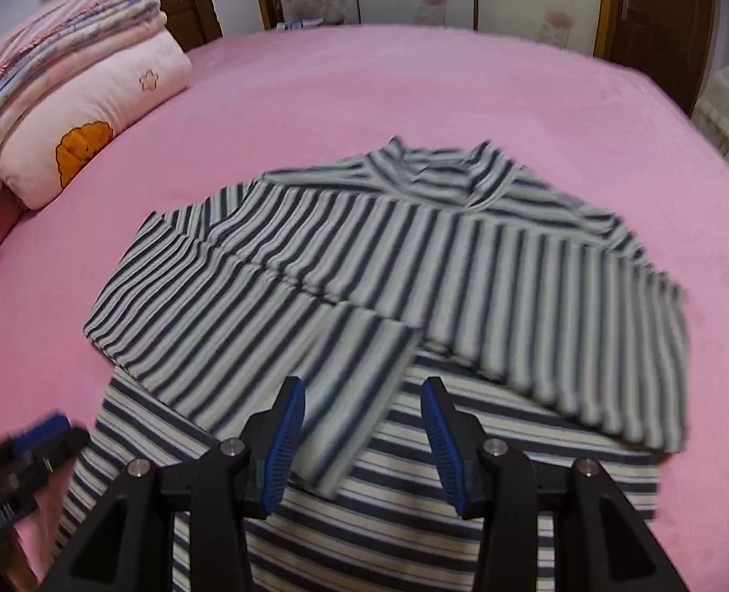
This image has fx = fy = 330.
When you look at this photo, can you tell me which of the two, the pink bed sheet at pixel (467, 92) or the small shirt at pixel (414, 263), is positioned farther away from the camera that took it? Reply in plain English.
The pink bed sheet sits farther back.
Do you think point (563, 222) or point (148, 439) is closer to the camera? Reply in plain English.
Point (148, 439) is the nearer one.
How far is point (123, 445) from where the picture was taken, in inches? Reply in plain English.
I'd say 6.8 inches.
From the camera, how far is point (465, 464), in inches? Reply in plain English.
Maybe 2.8 inches.
